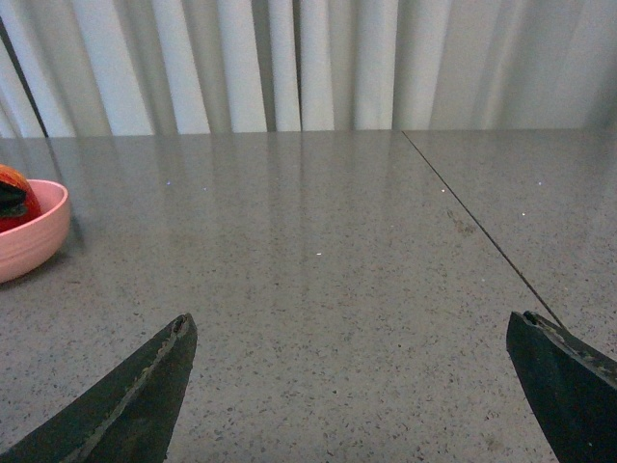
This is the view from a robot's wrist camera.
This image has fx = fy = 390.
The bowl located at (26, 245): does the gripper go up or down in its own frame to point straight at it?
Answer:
In the tool frame, pointing straight at the bowl located at (26, 245) requires the gripper to move down.
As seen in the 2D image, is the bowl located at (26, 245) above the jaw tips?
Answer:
Yes.
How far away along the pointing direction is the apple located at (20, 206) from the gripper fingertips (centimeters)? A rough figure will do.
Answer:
Approx. 22cm.
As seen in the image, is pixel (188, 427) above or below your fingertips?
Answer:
Pixel (188, 427) appears below the fingertips in the image.
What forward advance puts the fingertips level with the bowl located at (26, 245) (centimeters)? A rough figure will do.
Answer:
18cm from the fingertips.
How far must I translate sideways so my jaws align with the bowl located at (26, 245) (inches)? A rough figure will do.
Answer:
9in left, more or less.
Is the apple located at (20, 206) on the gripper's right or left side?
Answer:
Left for the apple located at (20, 206).
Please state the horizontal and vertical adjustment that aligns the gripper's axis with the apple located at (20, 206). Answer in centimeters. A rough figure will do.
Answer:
It's 26cm left and 7cm down in the gripper's frame.
